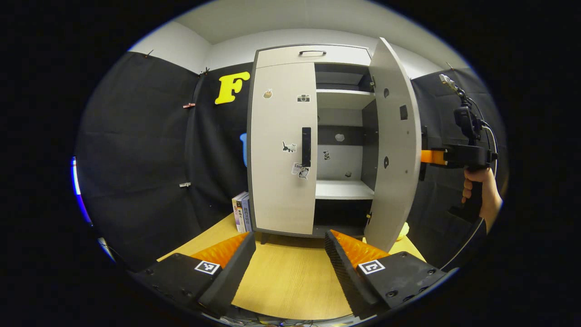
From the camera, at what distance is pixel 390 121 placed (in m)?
0.341

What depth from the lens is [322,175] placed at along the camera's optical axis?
0.792 meters

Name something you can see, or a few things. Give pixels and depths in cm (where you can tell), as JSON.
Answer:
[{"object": "grey double-door shoe cabinet", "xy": [290, 57], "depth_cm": 45.7}, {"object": "wooden tabletop", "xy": [286, 281]}, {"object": "black vertical handle", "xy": [307, 146], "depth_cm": 46.6}]

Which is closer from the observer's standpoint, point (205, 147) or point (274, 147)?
point (274, 147)

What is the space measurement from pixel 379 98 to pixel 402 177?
0.322 m

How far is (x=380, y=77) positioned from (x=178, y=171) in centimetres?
135.0

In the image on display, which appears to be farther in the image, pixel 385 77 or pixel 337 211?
pixel 337 211

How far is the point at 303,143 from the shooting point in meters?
0.468

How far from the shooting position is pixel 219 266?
0.066m

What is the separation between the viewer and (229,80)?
35.59 inches

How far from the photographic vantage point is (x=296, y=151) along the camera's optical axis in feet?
1.680

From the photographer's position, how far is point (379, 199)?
16.75 inches

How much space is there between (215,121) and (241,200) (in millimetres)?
716

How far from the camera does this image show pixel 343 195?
0.529 meters

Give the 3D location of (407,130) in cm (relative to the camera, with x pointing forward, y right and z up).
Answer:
(24.9, 28.0, 9.4)

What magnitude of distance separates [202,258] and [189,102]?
1316 millimetres

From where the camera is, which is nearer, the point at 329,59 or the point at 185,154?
the point at 329,59

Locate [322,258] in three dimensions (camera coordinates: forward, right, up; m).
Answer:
(0.522, 0.150, -0.479)
